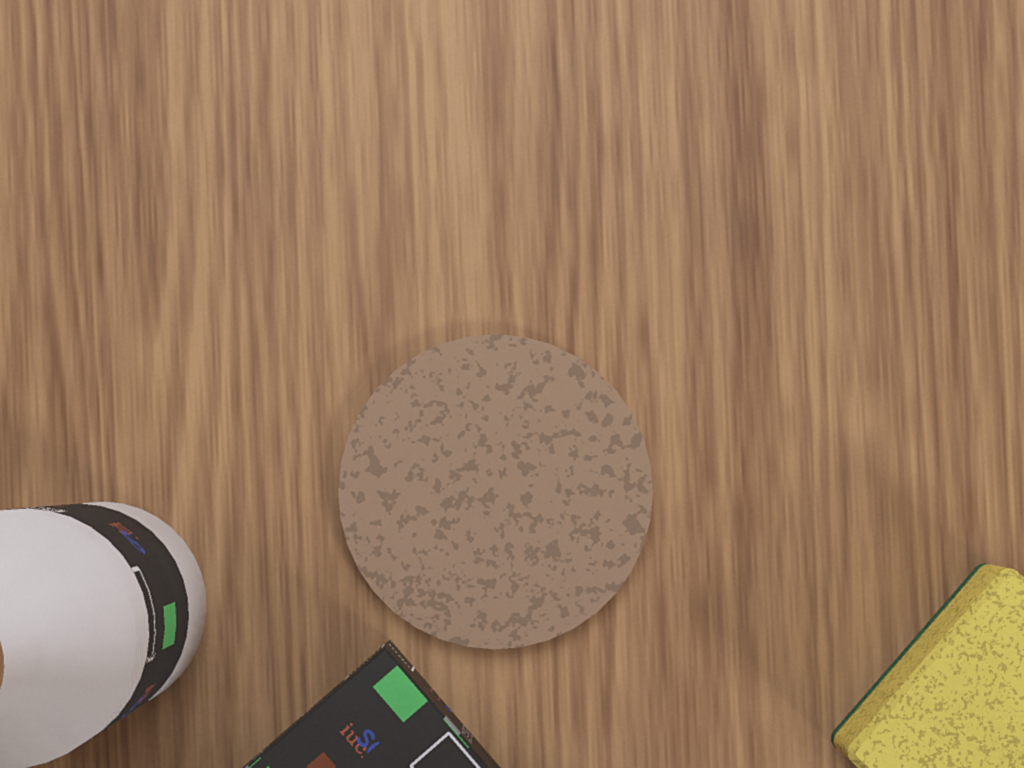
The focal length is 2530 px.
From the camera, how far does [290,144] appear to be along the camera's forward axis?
729 mm

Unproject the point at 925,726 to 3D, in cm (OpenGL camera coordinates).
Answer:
(11.2, -9.3, -68.5)

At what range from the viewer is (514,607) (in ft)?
2.37

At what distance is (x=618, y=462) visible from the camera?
2.370 feet

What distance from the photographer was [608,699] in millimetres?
724

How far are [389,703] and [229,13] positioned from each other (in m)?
0.20

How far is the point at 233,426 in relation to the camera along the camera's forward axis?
2.384ft

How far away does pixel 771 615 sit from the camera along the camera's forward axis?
72.5 cm

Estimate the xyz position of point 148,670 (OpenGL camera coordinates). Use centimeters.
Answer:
(-8.9, -7.0, -62.1)

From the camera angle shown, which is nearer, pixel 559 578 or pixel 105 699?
pixel 105 699

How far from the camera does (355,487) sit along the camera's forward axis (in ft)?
2.37

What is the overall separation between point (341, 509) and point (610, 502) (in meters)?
0.08

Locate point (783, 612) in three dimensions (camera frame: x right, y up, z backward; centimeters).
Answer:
(7.8, -6.5, -72.5)

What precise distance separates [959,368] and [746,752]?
0.13m

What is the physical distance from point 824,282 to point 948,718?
130mm

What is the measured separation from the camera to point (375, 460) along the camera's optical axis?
2.370 ft

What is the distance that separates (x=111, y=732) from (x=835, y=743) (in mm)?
206

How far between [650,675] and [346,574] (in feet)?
0.30

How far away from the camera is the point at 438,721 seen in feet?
2.28

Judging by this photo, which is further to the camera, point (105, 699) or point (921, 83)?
point (921, 83)

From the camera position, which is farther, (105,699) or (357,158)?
(357,158)
